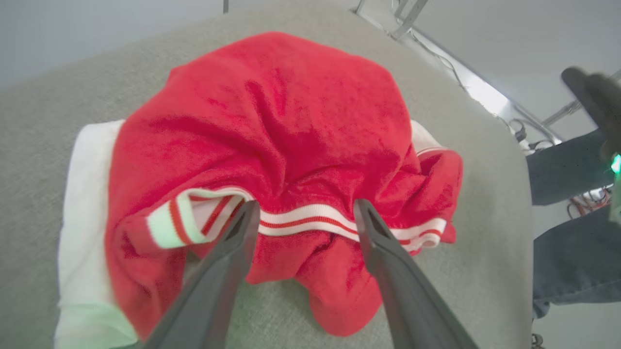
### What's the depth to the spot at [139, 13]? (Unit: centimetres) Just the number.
32.7

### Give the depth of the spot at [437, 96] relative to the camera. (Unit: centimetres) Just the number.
37.3

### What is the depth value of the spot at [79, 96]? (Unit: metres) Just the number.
0.188

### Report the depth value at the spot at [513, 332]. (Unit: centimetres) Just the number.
19.8

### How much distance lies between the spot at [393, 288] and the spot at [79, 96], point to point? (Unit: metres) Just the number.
0.261

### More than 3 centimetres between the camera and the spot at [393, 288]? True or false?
true

